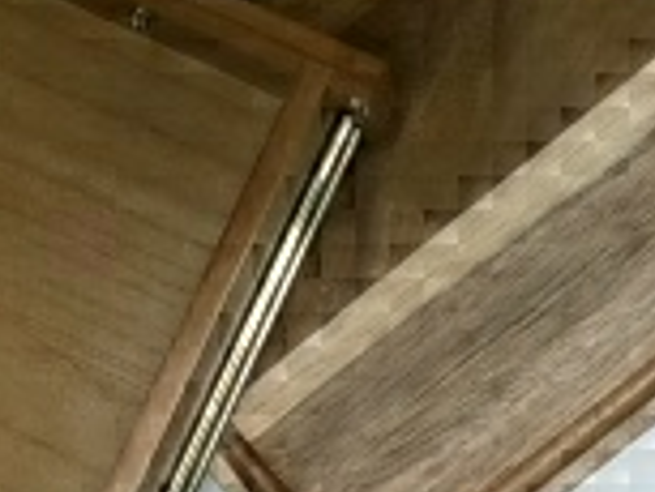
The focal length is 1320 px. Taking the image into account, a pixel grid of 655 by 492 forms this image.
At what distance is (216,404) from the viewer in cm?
37.0

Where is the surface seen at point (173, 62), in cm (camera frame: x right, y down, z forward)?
(-5.0, -5.9, 42.5)

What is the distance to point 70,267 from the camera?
0.426 meters

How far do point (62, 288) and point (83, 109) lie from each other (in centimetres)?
5.8

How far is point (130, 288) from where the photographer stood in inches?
16.66

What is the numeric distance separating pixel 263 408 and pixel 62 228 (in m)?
0.087

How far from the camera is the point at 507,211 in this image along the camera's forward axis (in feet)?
1.411

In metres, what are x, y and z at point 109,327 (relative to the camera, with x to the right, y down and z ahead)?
(-0.069, 0.026, 0.423)

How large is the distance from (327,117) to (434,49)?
0.097 metres

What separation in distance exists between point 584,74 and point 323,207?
107 mm

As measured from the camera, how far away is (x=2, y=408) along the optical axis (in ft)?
1.396

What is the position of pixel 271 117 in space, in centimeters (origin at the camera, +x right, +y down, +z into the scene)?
(-1.8, -4.1, 42.0)

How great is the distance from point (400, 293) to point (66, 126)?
0.121 m

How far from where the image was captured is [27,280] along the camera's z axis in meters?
0.427

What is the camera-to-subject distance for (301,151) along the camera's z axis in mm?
336

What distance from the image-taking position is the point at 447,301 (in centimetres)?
43.0

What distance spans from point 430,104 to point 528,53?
37mm

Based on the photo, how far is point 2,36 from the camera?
430 millimetres
